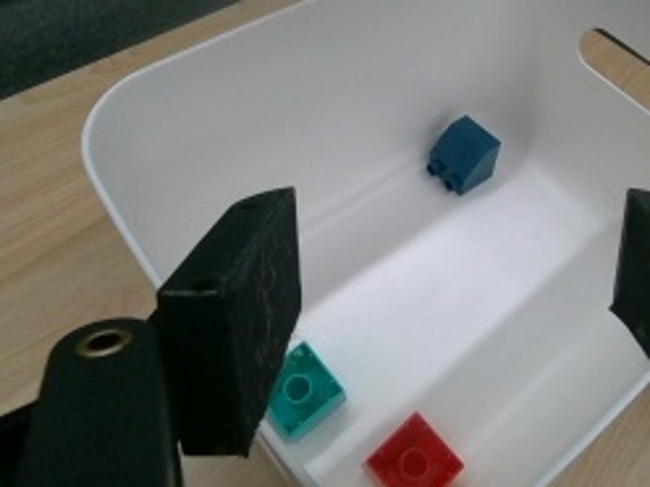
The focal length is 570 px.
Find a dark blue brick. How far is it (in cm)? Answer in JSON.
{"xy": [465, 155], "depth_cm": 35.0}
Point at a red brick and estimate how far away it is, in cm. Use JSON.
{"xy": [412, 459], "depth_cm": 25.6}
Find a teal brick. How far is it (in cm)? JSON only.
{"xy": [305, 388], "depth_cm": 26.7}
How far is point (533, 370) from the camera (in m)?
0.302
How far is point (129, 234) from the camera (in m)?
0.157
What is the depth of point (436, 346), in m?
0.303
